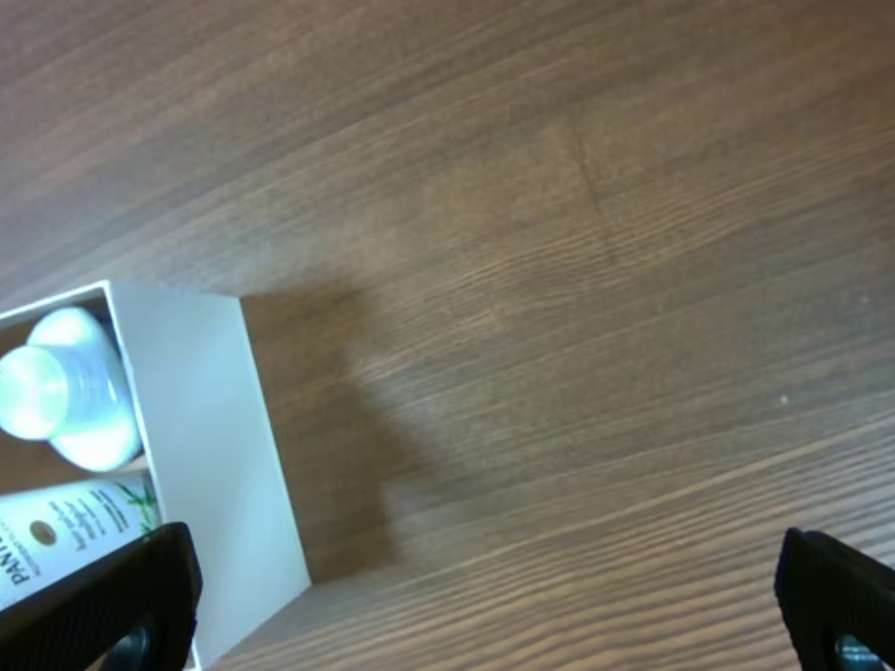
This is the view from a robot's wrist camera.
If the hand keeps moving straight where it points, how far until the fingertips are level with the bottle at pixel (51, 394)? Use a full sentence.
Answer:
In the pointing direction, the distance still to close between the jaws and the bottle at pixel (51, 394) is 5.9 inches.
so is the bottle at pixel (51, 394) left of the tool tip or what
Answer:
yep
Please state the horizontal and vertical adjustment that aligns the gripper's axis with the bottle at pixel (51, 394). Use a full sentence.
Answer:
To line the gripper up with the bottle at pixel (51, 394) in its own frame, it should move 7.7 inches left and 2.3 inches down.
